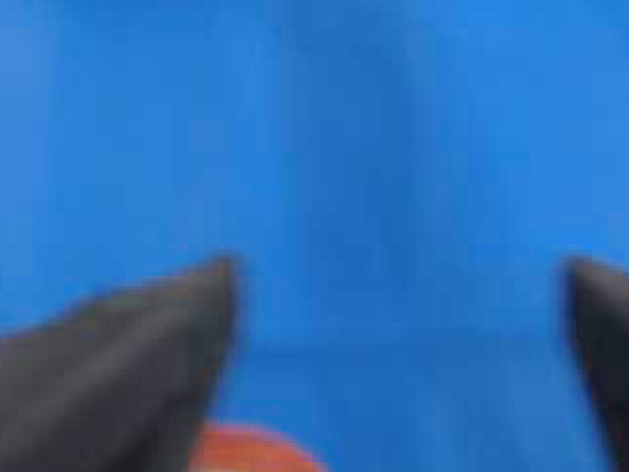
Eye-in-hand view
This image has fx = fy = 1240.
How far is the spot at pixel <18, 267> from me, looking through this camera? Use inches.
19in

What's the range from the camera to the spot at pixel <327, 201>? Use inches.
21in

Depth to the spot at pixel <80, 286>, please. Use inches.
19in

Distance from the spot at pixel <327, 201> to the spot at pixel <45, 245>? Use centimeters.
12cm

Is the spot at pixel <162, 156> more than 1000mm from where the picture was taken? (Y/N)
N

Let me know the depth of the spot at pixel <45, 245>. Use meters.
0.49m

